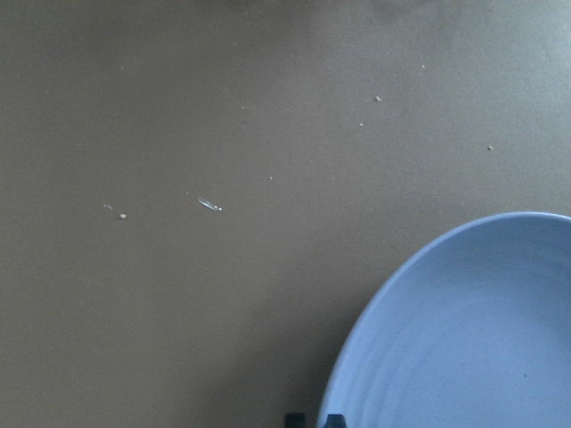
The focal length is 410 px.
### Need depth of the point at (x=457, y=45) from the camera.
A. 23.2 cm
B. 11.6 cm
A

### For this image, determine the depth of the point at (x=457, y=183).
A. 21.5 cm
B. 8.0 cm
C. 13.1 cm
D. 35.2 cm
A

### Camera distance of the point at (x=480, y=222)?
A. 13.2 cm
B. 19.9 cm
B

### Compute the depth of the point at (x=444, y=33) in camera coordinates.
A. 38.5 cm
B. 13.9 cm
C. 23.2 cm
C

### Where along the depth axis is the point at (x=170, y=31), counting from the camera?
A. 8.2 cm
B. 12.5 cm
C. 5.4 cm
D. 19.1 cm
D

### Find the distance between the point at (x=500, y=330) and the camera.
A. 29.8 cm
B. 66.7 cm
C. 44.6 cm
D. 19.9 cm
D

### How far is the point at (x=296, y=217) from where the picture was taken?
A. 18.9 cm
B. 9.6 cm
A

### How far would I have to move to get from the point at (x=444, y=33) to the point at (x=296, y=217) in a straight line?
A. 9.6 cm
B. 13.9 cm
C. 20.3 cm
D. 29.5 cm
B

